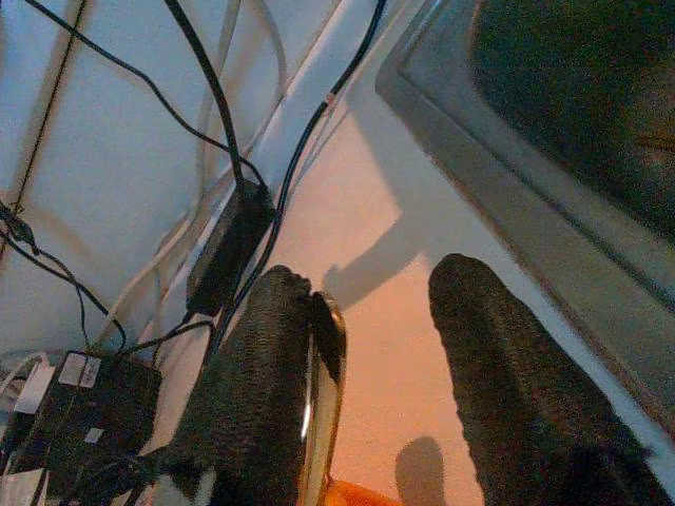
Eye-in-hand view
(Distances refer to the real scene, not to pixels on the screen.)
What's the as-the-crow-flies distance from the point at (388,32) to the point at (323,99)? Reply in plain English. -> The Euclidean distance from the point at (388,32) to the point at (323,99) measures 3.0 in.
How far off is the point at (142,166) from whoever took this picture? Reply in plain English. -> The picture puts the point at (142,166) at a depth of 15.1 in.
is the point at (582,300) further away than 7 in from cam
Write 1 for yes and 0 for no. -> 0
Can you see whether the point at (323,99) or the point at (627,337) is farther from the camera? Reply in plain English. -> Of the point at (323,99) and the point at (627,337), the one sitting further away is the point at (323,99).
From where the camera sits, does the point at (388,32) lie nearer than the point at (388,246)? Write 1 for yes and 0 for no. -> 0
